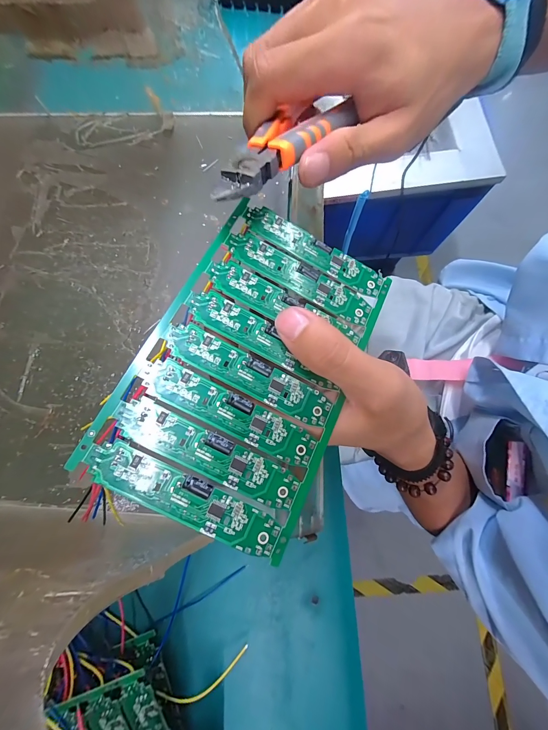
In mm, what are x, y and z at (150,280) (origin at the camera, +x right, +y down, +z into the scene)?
(-114, -77, 267)

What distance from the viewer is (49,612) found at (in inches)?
4.04

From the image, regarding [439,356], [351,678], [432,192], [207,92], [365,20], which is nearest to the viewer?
[365,20]

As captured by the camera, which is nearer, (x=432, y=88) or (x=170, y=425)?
(x=170, y=425)

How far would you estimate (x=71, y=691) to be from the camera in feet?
0.563

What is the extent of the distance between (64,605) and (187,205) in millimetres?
300

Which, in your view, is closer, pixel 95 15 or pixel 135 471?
pixel 135 471

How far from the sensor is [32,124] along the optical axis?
0.310 meters

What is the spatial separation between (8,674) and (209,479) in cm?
7.3

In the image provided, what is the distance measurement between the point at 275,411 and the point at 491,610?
27.1 cm

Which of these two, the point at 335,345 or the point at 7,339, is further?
the point at 7,339

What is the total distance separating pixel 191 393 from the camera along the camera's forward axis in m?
0.135

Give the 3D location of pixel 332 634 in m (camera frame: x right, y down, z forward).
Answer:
(0.043, 0.198, 0.214)

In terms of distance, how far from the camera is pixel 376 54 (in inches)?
5.51

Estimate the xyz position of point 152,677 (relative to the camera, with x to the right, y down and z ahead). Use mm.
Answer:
(-80, 207, 193)

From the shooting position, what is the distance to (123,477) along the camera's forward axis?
0.122 metres

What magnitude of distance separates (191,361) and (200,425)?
30 mm

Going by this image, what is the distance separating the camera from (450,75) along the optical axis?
0.165 metres

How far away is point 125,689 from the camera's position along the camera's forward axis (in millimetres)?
170

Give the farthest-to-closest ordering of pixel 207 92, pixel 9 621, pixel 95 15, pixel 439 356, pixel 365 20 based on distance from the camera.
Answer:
pixel 439 356, pixel 207 92, pixel 95 15, pixel 365 20, pixel 9 621

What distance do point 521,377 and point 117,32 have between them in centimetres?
44.3

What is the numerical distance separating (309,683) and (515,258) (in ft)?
5.122

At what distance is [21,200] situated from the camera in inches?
11.41
